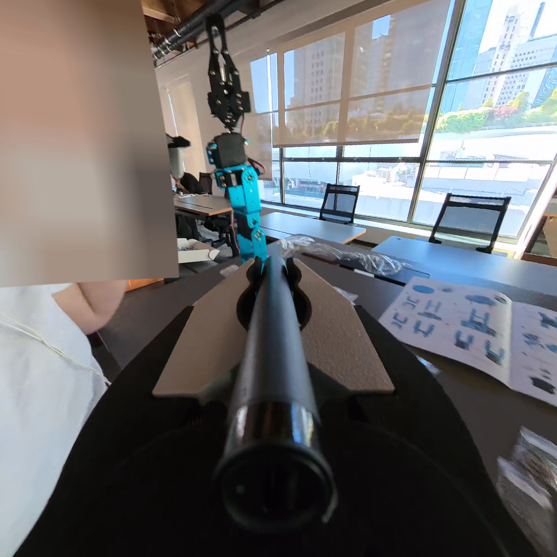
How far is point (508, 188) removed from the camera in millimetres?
2626

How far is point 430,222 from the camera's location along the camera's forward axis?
324.4cm

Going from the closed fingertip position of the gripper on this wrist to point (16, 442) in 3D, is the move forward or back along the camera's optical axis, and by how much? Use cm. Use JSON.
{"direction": "forward", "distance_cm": 4.3}

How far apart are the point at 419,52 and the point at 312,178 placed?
1.99 m

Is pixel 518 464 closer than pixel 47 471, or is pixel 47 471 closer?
pixel 47 471

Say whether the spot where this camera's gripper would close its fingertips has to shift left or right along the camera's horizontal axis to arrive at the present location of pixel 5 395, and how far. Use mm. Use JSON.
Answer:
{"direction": "left", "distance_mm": 232}

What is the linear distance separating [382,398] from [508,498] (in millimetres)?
328

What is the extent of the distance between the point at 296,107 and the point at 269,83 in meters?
0.66

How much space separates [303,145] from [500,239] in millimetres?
3133

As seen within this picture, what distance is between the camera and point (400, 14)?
2.62 metres

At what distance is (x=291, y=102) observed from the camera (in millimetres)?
3881

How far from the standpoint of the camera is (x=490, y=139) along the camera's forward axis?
256.7 centimetres

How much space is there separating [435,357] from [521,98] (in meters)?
3.46

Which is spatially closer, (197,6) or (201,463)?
(201,463)

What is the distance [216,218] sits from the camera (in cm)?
299.8

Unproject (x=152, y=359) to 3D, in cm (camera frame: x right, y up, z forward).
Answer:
(-3.9, -2.5, 7.3)

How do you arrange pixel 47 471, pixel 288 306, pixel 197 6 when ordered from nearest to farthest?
pixel 288 306, pixel 47 471, pixel 197 6

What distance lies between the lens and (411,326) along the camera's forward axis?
463 mm

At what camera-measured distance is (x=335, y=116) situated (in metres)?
3.52

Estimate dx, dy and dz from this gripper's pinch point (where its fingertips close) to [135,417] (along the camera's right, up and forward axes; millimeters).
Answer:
(-34, -48, -95)

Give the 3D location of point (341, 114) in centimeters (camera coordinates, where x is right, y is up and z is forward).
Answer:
(92.7, 242.7, 345.1)

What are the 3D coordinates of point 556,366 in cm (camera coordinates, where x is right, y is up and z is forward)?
(44.1, -13.9, 37.0)

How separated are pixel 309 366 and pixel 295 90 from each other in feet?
15.73

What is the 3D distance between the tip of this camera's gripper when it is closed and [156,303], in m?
0.52

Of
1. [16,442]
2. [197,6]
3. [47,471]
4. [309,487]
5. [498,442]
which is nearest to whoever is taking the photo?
[309,487]

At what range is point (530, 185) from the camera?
250.8 cm

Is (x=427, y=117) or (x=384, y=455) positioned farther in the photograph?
(x=427, y=117)
